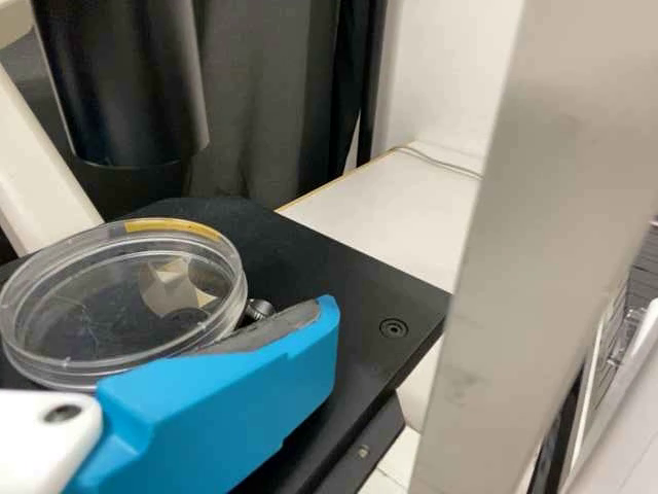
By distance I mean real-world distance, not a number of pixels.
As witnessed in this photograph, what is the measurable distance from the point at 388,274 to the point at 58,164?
0.657ft

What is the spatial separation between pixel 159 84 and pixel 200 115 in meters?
0.02

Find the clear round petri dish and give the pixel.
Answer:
[114, 309]

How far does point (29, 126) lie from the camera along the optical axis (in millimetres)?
263

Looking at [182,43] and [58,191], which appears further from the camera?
[58,191]

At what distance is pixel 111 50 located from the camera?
0.411 feet

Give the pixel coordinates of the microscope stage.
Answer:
[340,271]

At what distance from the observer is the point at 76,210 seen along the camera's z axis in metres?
0.27

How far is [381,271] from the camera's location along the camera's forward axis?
219 mm

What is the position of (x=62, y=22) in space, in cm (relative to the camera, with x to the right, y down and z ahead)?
(-7.0, -5.8, 12.1)

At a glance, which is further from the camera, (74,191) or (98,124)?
(74,191)

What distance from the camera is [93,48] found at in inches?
4.90

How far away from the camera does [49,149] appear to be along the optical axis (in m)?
0.27

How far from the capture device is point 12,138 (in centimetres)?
25.5

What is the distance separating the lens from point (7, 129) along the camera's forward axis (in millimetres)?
254

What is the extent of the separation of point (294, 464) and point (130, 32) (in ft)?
0.43

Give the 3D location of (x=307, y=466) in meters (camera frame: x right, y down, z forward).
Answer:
(-0.006, 0.067, 0.142)

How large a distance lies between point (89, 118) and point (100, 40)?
0.074ft
